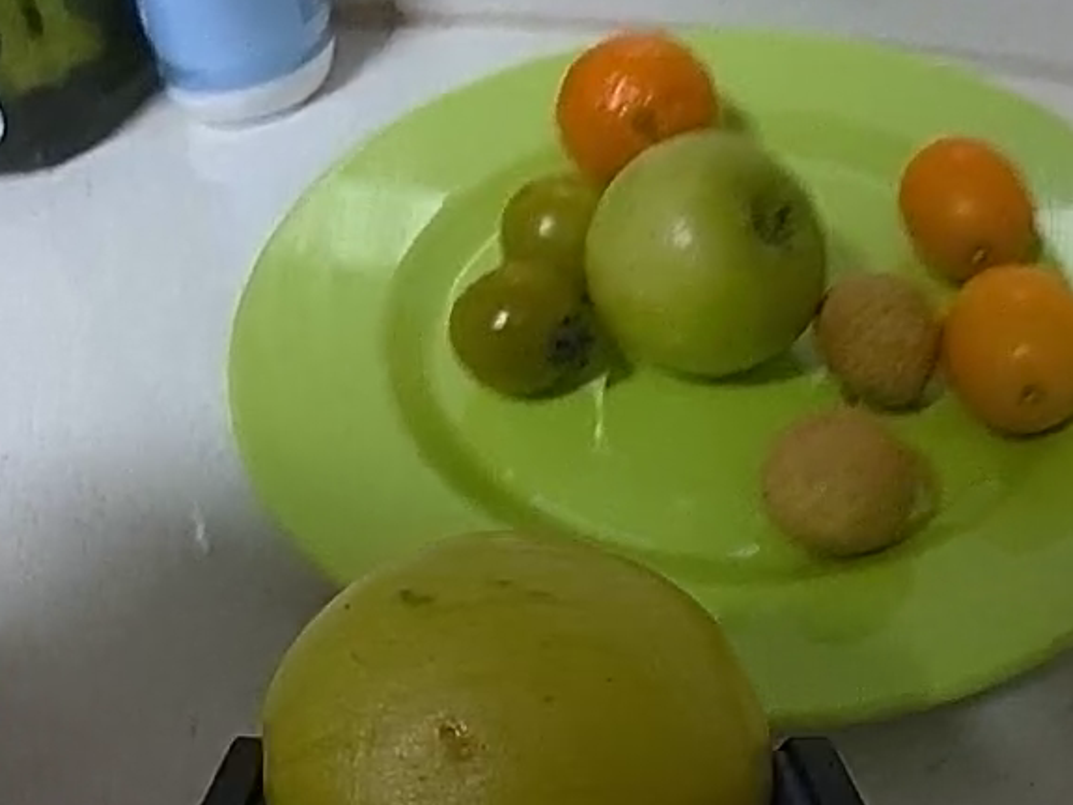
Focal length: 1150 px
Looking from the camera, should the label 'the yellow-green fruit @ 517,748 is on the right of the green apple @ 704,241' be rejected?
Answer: Yes.
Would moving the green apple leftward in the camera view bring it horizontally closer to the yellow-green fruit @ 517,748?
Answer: Yes.
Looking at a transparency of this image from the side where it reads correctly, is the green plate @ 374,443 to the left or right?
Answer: Left.
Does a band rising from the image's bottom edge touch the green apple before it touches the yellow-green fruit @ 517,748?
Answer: No.
